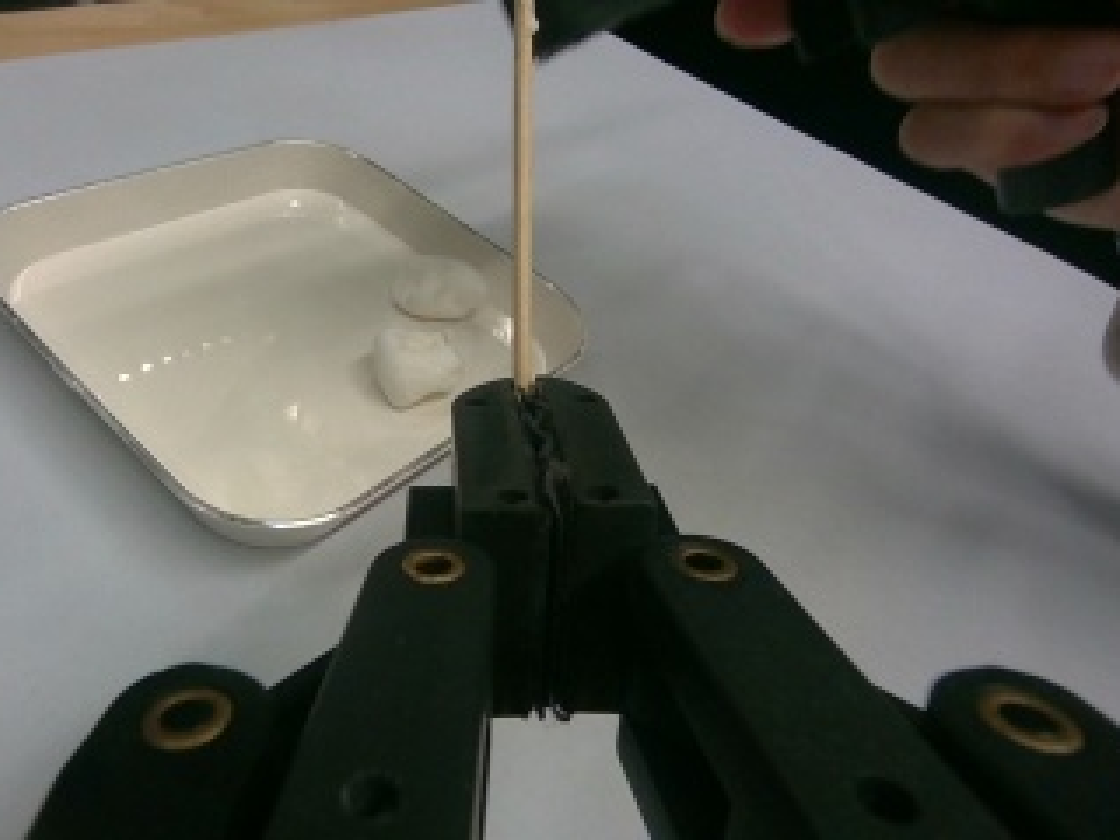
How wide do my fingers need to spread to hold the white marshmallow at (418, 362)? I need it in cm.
Maybe 2.6 cm.

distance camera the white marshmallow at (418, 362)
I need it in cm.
It's 22.9 cm away.

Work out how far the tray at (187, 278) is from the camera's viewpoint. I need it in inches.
Maybe 10.0 in.

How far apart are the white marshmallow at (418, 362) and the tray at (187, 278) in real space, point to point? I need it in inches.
That's roughly 3.4 in.

